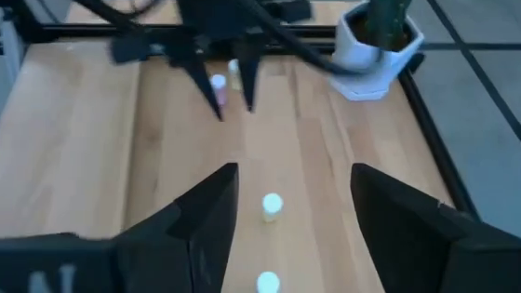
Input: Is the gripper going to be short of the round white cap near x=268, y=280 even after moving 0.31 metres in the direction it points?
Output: no
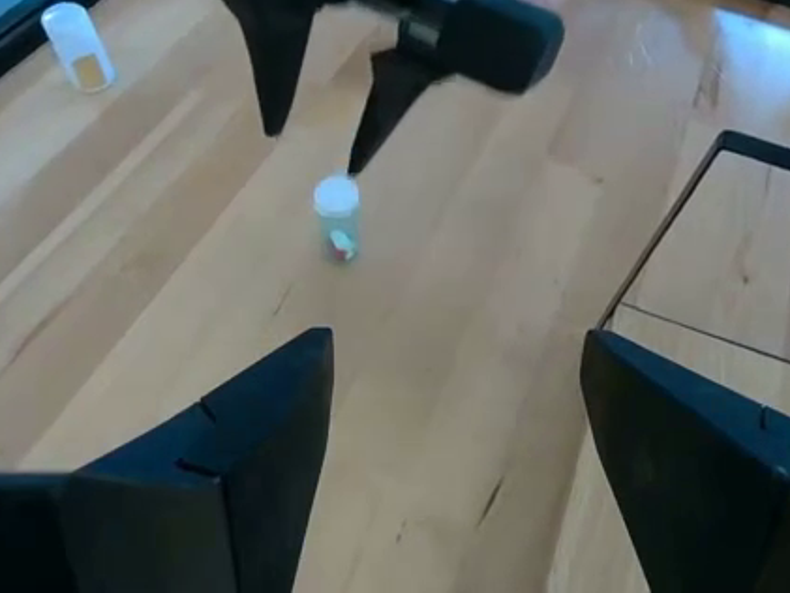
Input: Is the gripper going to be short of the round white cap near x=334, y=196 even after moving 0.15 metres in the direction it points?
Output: yes
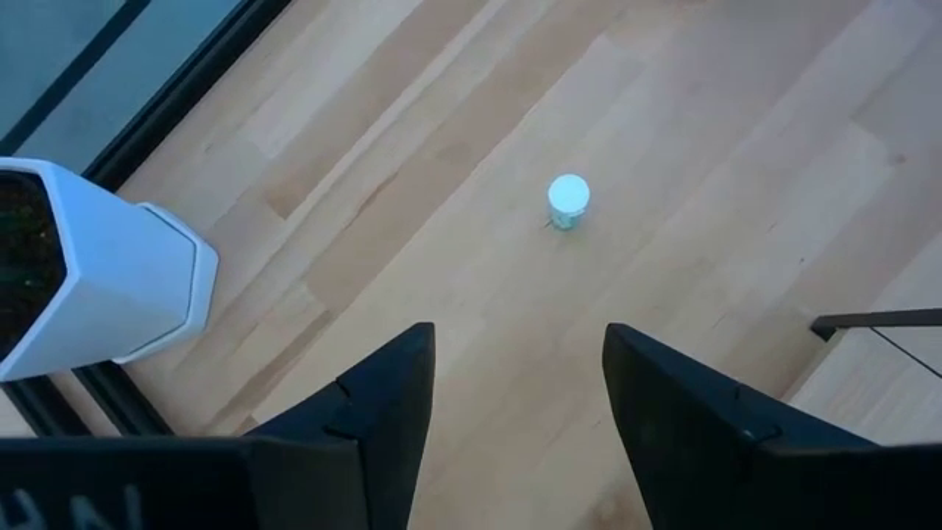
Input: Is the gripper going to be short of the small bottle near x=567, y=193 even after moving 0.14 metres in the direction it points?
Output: yes
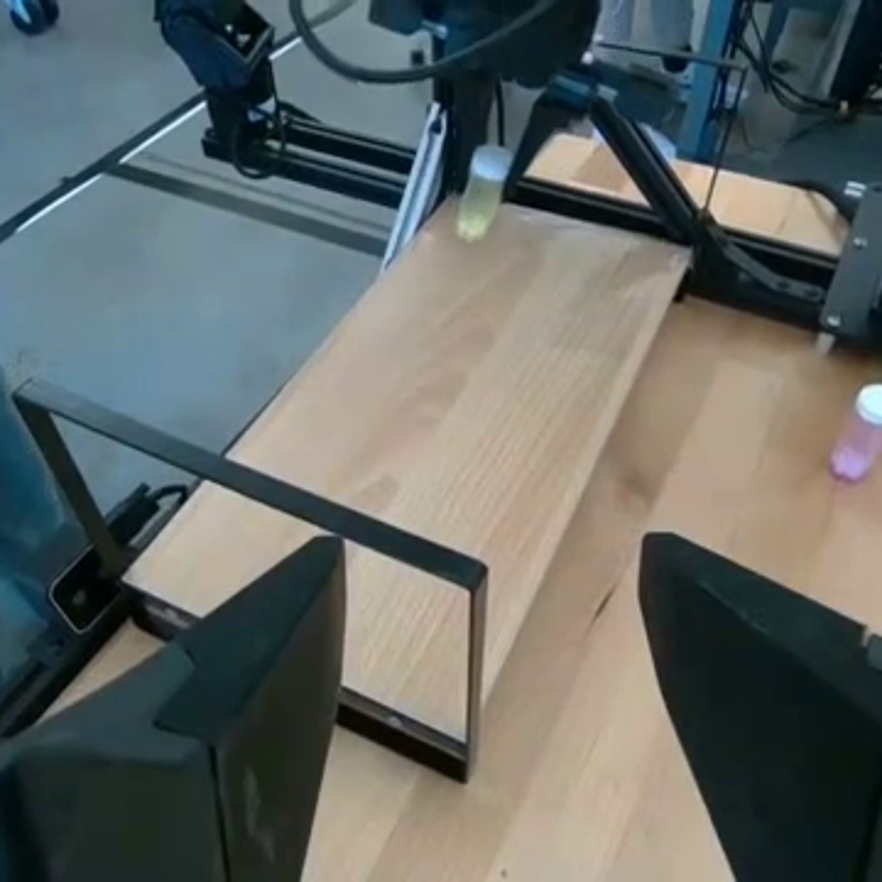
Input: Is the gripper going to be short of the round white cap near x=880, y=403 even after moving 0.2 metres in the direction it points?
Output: yes
